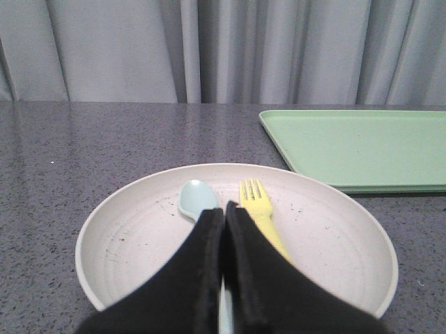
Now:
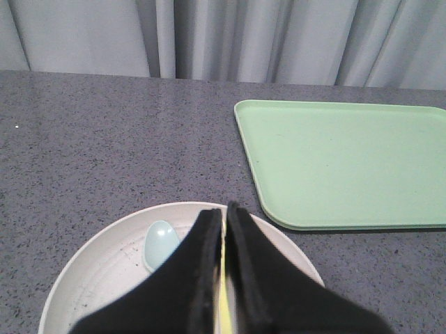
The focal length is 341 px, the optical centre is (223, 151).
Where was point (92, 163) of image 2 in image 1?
[126, 154]
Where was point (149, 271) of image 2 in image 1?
[185, 220]
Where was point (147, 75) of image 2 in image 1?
[175, 101]
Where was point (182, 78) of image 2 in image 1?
[208, 103]
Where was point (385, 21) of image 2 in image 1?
[396, 40]
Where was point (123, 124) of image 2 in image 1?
[154, 130]
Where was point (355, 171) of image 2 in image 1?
[388, 154]
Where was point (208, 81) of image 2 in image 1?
[232, 103]
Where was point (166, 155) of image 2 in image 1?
[196, 148]
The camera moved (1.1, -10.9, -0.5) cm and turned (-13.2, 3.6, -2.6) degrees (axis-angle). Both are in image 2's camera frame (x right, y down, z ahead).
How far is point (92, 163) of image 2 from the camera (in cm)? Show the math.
Match in image 1: (126, 154)
Lens distortion: small
Corrected for the turn = (126, 154) rotated by (13.2, -3.6, 2.6) degrees = (101, 68)
Shift in y = 68 − 163 = -95 px
Pixels from centre = 68 − 151 = -83 px
Depth = (focal length × move down − pixels from centre × move ahead) ÷ shift = (341 × (-10.9) − (-83) × (-0.5)) ÷ (-95) = (-3716.9 − 41.5) ÷ (-95) = -3758.4 ÷ (-95) = 39.6 cm
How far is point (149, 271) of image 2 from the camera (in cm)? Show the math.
Match in image 1: (185, 220)
Lens distortion: small
Corrected for the turn = (185, 220) rotated by (13.2, -3.6, 2.6) degrees = (163, 139)
Shift in y = 139 − 271 = -132 px
Pixels from centre = 139 − 151 = -12 px
Depth = (focal length × move down − pixels from centre × move ahead) ÷ shift = (341 × (-10.9) − (-12) × (-0.5)) ÷ (-132) = (-3716.9 − 6) ÷ (-132) = -3722.9 ÷ (-132) = 28.2 cm
